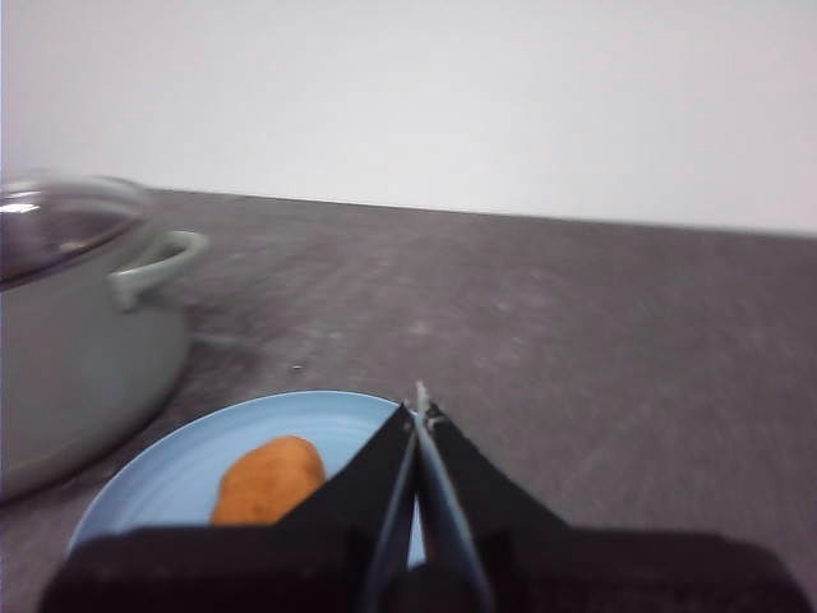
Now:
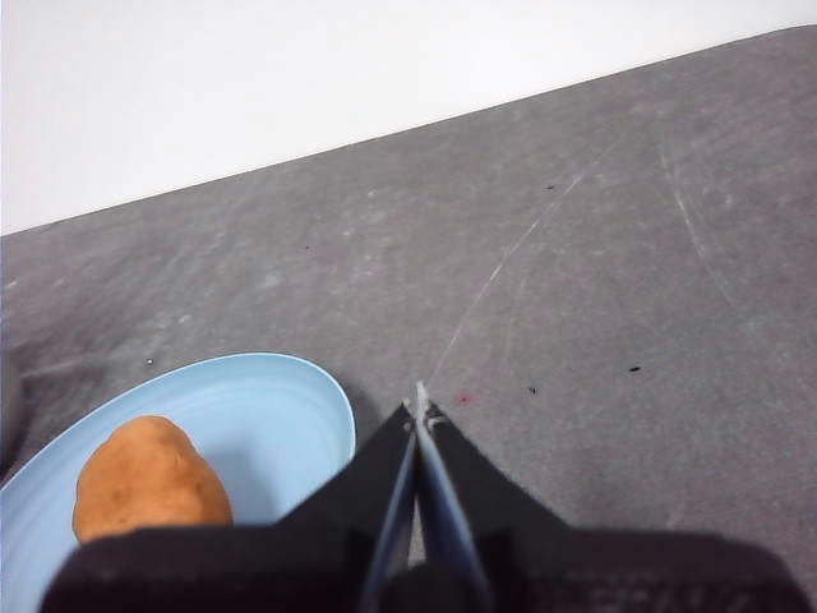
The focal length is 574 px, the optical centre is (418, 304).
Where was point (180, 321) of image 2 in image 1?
[331, 336]
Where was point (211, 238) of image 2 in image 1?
[375, 263]
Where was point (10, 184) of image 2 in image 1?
[223, 154]
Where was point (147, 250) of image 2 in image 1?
[317, 255]
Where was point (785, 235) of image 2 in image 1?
out of view
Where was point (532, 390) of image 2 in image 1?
hidden
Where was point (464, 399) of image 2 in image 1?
hidden
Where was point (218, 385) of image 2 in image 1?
[354, 418]
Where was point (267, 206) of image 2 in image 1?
[433, 250]
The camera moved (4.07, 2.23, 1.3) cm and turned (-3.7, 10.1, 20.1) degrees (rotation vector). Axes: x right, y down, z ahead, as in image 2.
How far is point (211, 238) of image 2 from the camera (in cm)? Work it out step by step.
Same point in image 1: (375, 263)
Lens distortion: small
Corrected for the turn = (375, 263) rotated by (3.7, -10.1, -20.1) degrees = (254, 260)
Parallax in x = 254 - 211 = 43 px
Pixels from centre = 254 - 418 = -164 px
Depth = (focal length · move right - pixels from centre · move ahead) / parallax = (574 · 4.07 - (-164) · 1.3) / 43 = (2336.18 - (-213.2)) / 43 = 2549.38 / 43 = 59.3 cm
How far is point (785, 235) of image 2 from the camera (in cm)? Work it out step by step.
Same point in image 1: out of view, so can't triangulate
Depth ≈ 35.4 cm
